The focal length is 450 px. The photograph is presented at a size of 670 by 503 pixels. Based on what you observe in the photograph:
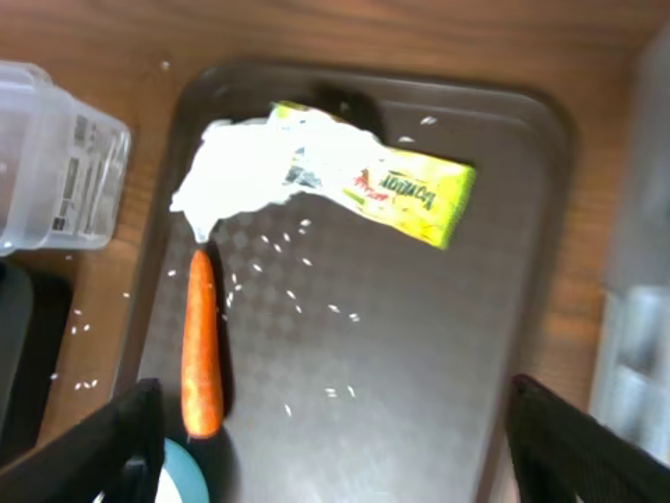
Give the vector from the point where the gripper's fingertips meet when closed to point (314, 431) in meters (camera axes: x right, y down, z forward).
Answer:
(-0.015, 0.095, 0.231)

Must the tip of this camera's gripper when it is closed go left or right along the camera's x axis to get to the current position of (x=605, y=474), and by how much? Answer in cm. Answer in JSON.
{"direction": "right", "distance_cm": 3.6}

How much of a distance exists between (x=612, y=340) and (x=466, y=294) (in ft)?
0.289

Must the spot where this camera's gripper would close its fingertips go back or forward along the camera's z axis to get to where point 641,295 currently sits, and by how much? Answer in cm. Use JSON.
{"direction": "forward", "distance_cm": 12.4}

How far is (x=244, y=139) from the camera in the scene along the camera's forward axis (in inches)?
13.17

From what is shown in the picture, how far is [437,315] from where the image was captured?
1.007 ft

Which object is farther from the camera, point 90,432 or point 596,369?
point 596,369

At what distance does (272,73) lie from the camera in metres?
0.355

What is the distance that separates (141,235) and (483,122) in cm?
28.6

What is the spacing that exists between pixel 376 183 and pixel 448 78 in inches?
3.53

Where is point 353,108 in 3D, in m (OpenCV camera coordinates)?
(0.014, -0.105, 0.333)

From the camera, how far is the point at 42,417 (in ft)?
1.328

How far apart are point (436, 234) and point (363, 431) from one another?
145mm

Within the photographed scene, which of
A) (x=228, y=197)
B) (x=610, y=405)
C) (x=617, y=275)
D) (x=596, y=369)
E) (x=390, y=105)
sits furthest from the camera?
(x=228, y=197)

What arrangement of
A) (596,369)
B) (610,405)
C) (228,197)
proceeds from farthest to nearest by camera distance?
(228,197) > (596,369) > (610,405)

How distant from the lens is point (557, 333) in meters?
0.284

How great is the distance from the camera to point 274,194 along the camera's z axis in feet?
1.108

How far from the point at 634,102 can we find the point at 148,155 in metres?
0.364

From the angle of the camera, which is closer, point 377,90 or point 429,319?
point 429,319

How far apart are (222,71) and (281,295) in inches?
7.34

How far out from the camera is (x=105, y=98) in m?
0.407

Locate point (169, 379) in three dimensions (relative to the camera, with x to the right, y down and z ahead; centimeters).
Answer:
(-13.3, 10.3, 36.5)

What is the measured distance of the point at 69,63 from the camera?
16.67 inches

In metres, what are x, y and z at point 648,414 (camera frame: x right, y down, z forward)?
(0.149, 0.077, 0.212)

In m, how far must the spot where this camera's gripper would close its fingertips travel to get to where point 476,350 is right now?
0.226

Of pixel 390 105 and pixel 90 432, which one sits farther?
pixel 390 105

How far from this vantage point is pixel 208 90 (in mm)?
369
